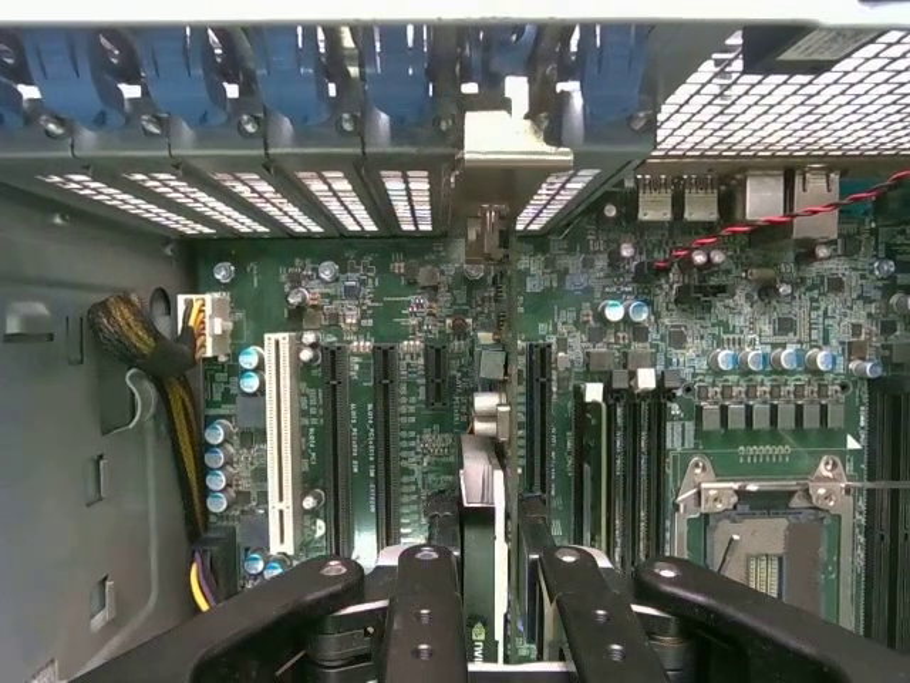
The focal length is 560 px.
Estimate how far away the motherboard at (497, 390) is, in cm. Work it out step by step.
Actual size ~ 28.6 cm
Edge pixels: (203, 371), (892, 417)
Size in pixels = sqrt((892 - 203)**2 + (417 - 371)**2) = 691 px
Distance from the camera = focal length * actual size / size in pixels = 560 * 28.6 / 691 = 23.2 cm
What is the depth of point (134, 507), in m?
0.189
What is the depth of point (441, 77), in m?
0.116
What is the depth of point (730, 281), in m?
0.230
